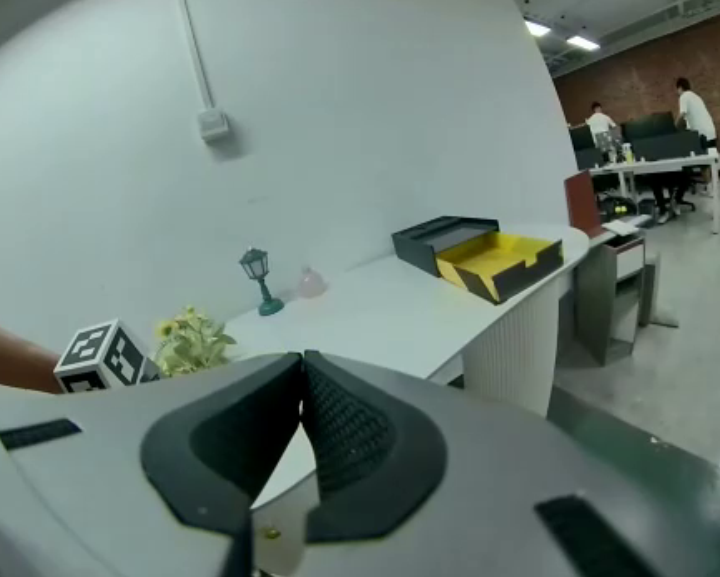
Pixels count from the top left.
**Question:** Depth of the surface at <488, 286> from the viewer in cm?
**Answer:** 44.3 cm.

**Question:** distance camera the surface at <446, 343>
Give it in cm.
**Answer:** 39.7 cm.

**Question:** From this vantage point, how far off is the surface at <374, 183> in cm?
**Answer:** 81.5 cm.

